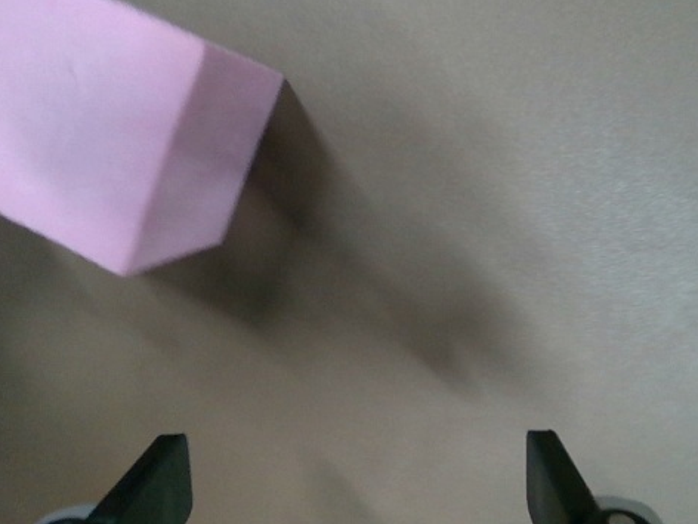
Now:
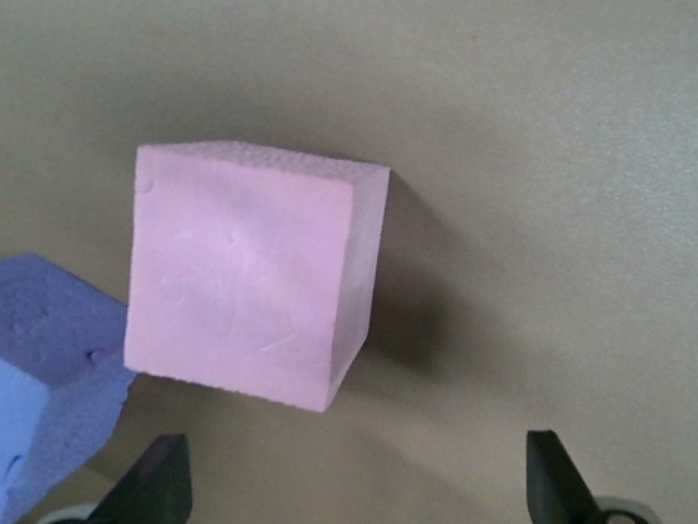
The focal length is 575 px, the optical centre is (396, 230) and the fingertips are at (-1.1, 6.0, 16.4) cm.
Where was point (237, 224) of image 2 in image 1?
[81, 57]
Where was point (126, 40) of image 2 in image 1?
out of view
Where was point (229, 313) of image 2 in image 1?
[51, 148]
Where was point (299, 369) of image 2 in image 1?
[108, 225]
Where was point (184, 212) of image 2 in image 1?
[30, 30]
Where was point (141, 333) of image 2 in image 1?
out of view
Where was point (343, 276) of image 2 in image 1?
[176, 139]
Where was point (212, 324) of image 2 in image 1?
[30, 156]
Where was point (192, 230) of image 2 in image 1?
[34, 51]
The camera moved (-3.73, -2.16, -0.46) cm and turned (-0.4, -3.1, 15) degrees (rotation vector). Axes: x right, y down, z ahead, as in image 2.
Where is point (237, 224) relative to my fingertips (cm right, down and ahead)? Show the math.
Same point in image 1: (81, 57)
Lens distortion: small
Corrected for the turn = (81, 57) rotated by (0.4, 3.1, -15) degrees = (86, 139)
Disparity in x = 86 - 237 = -151 px
Pixels from centre = 86 - 396 = -310 px
Depth = (focal length * move right - pixels from centre * move ahead) / disparity = (575 * (-3.73) - (-310) * (-0.46)) / (-151) = (-2144.75 - 142.6) / (-151) = -2287.35 / (-151) = 15.1 cm
Right of the camera = (x - centre x) * depth / focal length = (237 - 396) * 15.1 / 575 = -4.2 cm
Down from the camera = (y - centre y) * depth / focal length = (224 - 230) * 15.1 / 575 = -0.2 cm
From the fingertips = (right, down, depth) - fingertips = (-4.2, -0.2, 15.1) - (-1.1, 6.0, 16.4) = (-3.1, -6.2, -1.3) cm
Is that point where the fingertips would close? no
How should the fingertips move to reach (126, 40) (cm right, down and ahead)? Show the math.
Same point in image 1: out of view, so can't triangulate
Estimated depth: about 20.5 cm
Right of the camera = (x - centre x) * depth / focal length = (126 - 396) * 20.5 / 575 = -9.6 cm
Down from the camera = (y - centre y) * depth / focal length = (40 - 230) * 20.5 / 575 = -6.8 cm
From the fingertips = (right, down, depth) - fingertips = (-9.6, -6.8, 20.5) - (-1.1, 6.0, 16.4) = (-8.5, -12.8, 4.1) cm
Is that point where the fingertips would close? no
